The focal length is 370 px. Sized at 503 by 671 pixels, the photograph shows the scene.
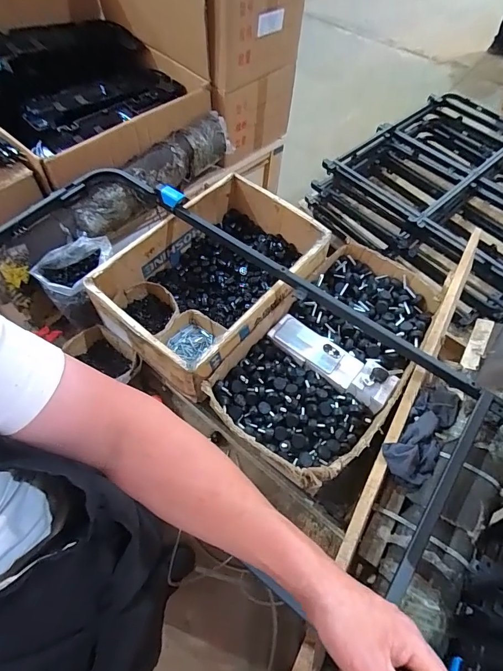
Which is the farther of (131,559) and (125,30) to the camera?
(125,30)

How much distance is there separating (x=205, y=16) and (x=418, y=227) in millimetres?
1105

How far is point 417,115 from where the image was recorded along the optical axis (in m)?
2.039

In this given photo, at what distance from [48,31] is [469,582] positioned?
1.734 m

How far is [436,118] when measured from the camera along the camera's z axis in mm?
2123

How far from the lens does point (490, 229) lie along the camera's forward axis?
1.871m

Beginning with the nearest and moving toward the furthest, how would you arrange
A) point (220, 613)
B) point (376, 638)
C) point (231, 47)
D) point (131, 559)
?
point (376, 638) → point (131, 559) → point (231, 47) → point (220, 613)

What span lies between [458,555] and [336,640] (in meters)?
0.367

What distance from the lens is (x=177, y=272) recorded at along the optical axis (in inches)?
41.50

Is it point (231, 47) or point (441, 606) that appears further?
point (231, 47)

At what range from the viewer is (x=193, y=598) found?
1.245m

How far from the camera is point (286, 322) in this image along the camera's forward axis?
0.924 metres

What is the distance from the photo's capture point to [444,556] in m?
0.581

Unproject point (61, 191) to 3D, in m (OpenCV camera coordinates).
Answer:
(-0.461, -0.349, 0.905)

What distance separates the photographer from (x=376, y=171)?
2.061 meters

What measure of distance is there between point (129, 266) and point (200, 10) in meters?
0.776

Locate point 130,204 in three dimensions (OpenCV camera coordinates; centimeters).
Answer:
(-32.6, -35.1, 100.3)

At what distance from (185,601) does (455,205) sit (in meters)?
2.004

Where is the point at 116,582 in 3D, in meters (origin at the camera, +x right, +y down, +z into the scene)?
(-0.158, 0.291, 0.440)

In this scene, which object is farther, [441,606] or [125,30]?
[125,30]

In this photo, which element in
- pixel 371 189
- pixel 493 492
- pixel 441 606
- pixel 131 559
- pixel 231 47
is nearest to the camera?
pixel 131 559

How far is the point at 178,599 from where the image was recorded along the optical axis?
123.5cm

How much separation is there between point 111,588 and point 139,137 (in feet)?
3.528
